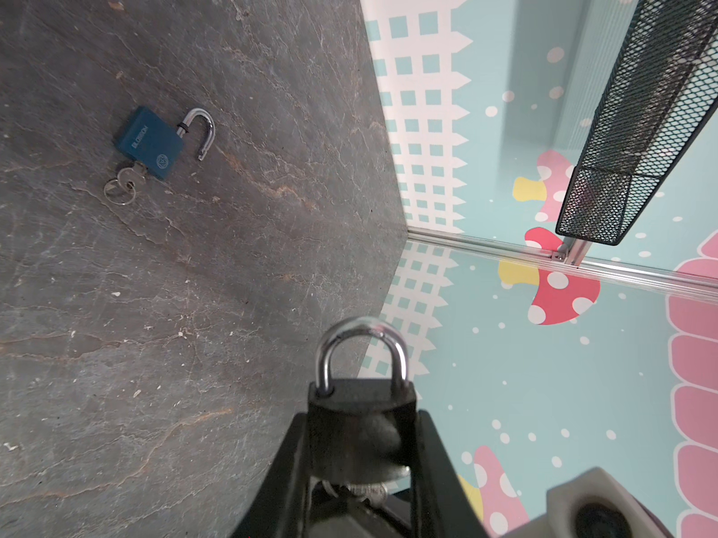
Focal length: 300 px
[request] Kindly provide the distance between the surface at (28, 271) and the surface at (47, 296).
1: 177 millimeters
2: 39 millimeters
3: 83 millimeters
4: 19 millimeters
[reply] 4
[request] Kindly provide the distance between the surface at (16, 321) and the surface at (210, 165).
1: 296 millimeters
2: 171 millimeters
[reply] 2
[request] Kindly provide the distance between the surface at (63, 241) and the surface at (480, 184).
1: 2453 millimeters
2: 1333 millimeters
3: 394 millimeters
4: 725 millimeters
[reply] 4
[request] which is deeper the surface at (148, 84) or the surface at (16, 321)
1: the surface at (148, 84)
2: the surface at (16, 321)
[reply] 1
